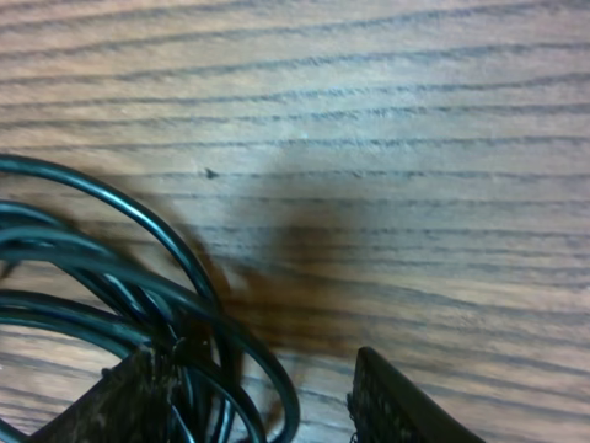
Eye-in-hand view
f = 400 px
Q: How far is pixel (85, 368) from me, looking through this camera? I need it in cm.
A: Pixel (85, 368) sits about 12.0 cm away.
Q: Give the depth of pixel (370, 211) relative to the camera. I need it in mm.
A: The camera is 118 mm from pixel (370, 211).
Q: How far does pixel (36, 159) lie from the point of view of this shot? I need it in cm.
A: It's roughly 11.6 cm from the lens.
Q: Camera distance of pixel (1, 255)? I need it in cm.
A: Its depth is about 10.6 cm.
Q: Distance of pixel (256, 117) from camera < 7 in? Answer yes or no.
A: Yes.
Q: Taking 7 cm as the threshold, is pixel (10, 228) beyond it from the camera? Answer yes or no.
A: Yes.
